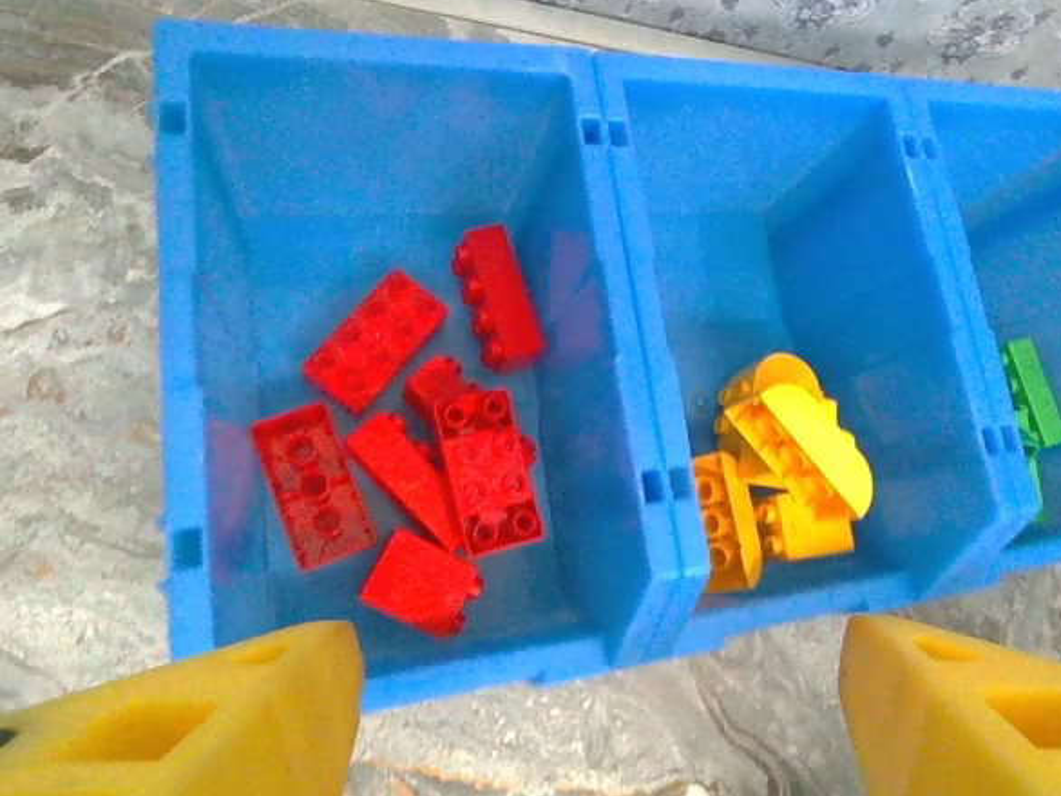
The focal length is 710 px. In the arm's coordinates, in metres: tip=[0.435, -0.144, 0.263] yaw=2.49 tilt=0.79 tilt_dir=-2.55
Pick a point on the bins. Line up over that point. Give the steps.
Bins: pixel (616, 319)
Where the gripper would land: (437, 624)
Error right in the picture ≈ 0.048 m
Error up in the picture ≈ 0.105 m
Picture right, in the arm's axes = (cos(yaw), sin(yaw)) = (cos(2.49), sin(2.49)) = (-0.795, 0.606)
Picture up, in the arm's axes = (-sin(yaw), cos(yaw)) = (-0.606, -0.795)
Move = error right × picture right + error up × picture up = 0.048 × (-0.795, 0.606) + 0.105 × (-0.606, -0.795) = (-0.102, -0.054) m
Goal = tip + move = (0.435, -0.144) + (-0.102, -0.054) = (0.333, -0.198) m
Length of the move = √((-0.102)² + (-0.054)²) = 0.115 m
Lined up to begin with (within 0.02 m)? 0.115 ≥ 0.02, so no
